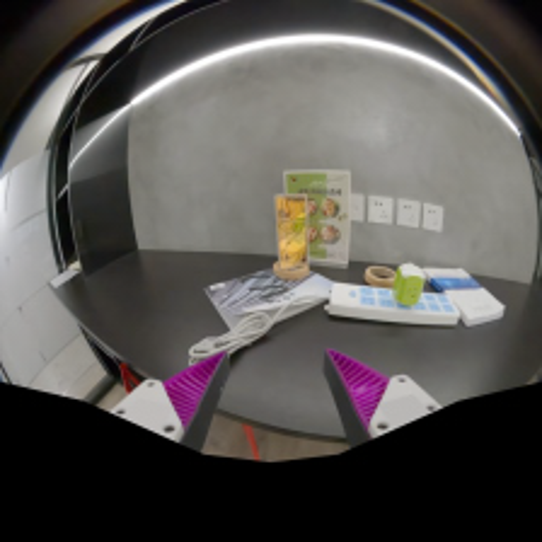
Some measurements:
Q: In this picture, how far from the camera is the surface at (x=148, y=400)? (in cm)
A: Around 7.4cm
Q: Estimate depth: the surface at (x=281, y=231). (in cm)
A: Around 65.2cm
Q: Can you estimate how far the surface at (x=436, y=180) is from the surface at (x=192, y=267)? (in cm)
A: Around 94.4cm
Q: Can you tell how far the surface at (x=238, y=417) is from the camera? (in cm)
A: Around 23.7cm
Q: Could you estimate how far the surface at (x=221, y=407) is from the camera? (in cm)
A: Around 24.4cm
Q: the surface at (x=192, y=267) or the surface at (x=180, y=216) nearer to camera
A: The surface at (x=192, y=267)
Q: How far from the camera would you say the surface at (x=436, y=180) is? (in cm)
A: Around 50.1cm
